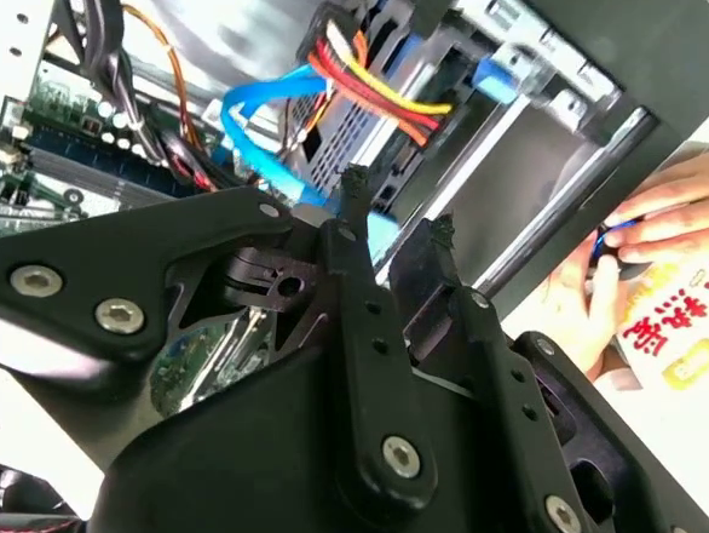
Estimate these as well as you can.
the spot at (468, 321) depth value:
110 mm.
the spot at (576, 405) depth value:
103 mm.
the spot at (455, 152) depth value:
199 mm.
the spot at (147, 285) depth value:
74 mm.
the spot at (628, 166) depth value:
197 mm.
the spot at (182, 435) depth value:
61 mm.
